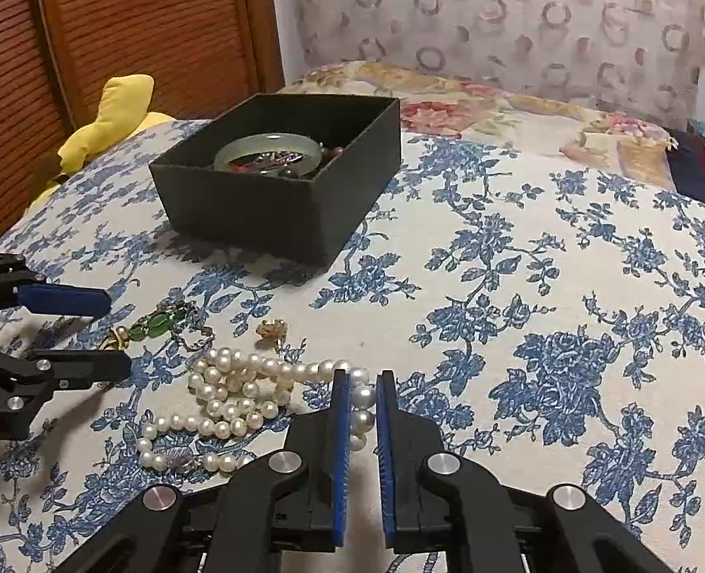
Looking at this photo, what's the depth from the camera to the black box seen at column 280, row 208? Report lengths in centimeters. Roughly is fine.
Approximately 21 cm

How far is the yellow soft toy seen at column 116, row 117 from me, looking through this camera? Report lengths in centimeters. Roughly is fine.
Approximately 61 cm

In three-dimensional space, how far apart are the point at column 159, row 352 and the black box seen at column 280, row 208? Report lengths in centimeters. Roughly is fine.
Approximately 10 cm

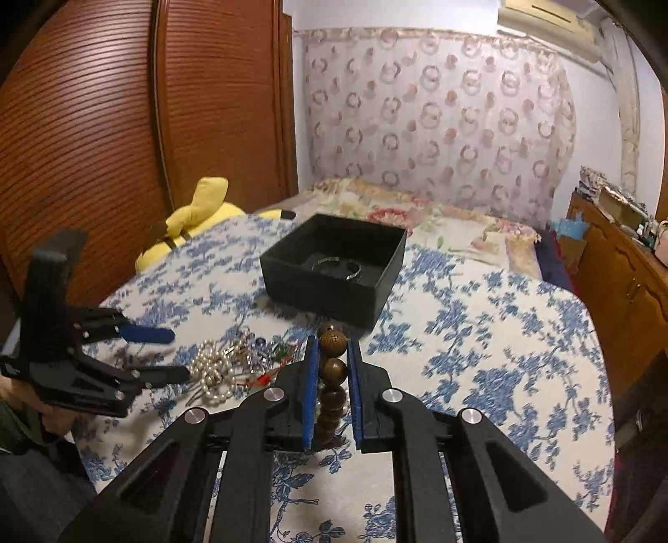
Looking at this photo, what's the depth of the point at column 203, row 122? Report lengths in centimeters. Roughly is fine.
Approximately 79 cm

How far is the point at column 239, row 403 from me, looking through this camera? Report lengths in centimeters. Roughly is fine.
Approximately 19 cm

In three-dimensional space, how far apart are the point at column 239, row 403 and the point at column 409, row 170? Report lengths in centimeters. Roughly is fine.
Approximately 213 cm

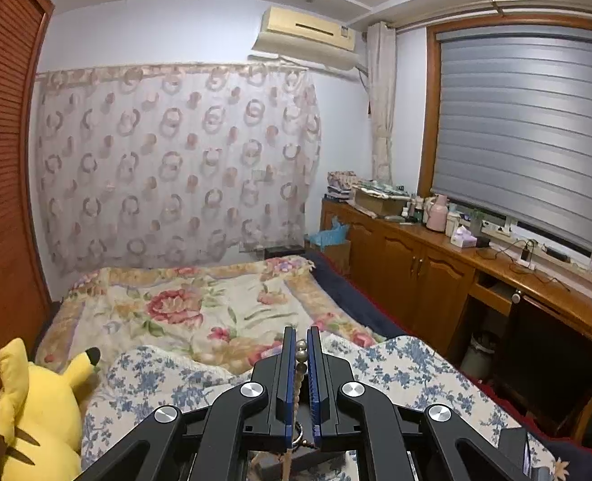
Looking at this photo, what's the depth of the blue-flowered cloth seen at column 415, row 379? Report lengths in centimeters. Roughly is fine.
Approximately 44 cm

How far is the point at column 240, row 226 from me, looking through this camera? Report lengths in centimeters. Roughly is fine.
Approximately 223 cm

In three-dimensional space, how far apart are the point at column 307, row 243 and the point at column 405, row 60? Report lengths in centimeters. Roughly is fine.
Approximately 186 cm

